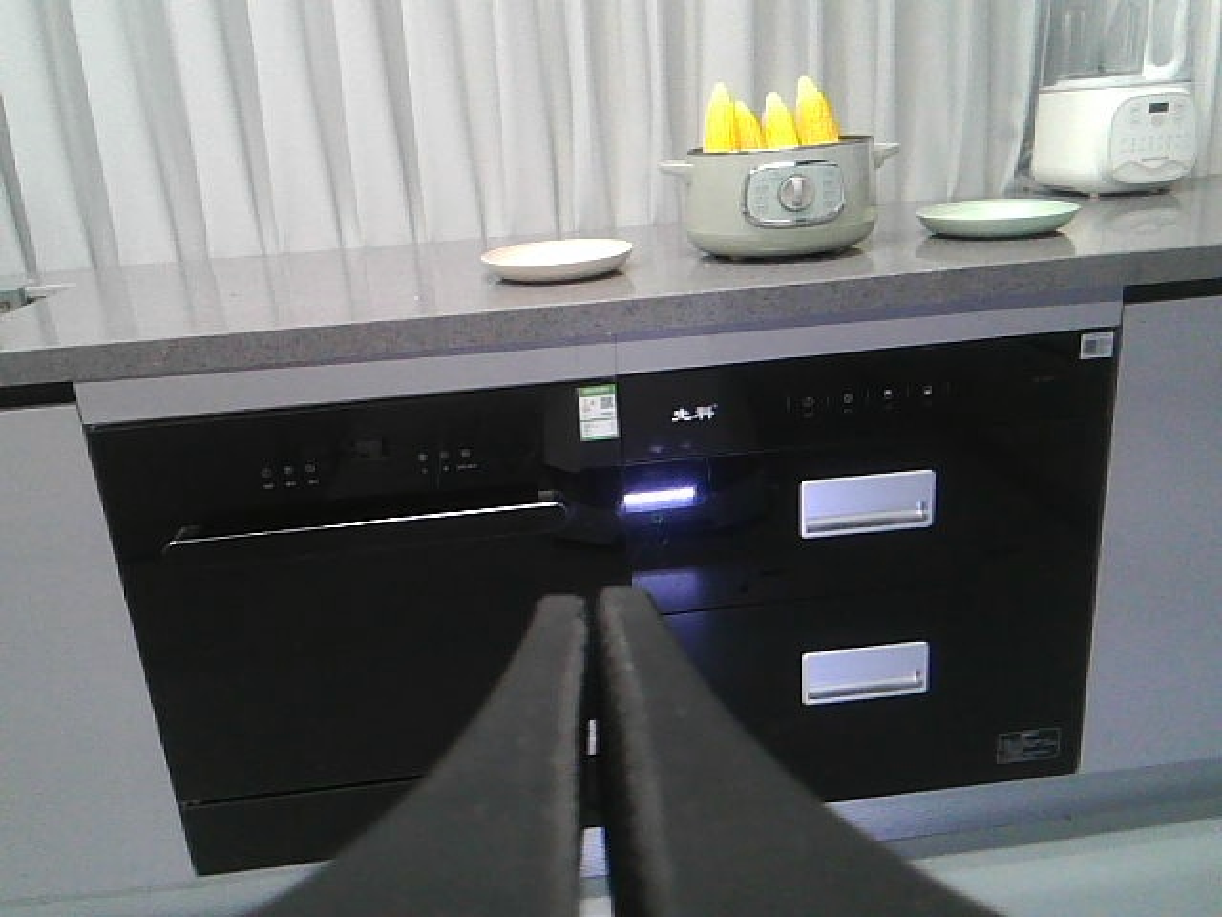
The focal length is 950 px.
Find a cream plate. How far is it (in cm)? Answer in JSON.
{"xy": [1003, 218], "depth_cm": 116.0}
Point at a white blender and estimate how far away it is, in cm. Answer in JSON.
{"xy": [1114, 104], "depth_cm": 141.6}
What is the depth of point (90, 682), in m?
1.121
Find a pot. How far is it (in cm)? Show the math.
Location: (795, 199)
Opposite edges: (778, 150), (787, 254)
Apparent size = sqrt((787 - 778)^2 + (254 - 150)^2) = 104 px
Real size: about 12.1 cm
Depth = focal length * real size / apparent size = 950 * 12.1 / 104 = 110.5 cm
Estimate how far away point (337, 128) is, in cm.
157.0
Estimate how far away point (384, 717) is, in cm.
117.2
